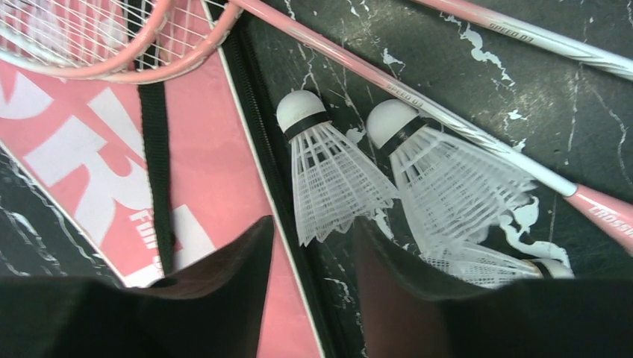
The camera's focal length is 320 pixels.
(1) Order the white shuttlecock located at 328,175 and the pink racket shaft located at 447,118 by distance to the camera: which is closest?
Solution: That's the pink racket shaft.
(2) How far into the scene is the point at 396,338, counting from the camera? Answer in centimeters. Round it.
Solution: About 7 cm from the camera.
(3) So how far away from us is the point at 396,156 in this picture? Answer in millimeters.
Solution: It's roughly 189 mm from the lens.
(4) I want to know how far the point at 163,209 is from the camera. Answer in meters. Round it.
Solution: It's about 0.22 m away.
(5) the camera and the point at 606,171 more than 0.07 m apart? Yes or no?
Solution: yes
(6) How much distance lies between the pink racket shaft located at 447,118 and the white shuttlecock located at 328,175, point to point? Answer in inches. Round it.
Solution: It's about 3 in.
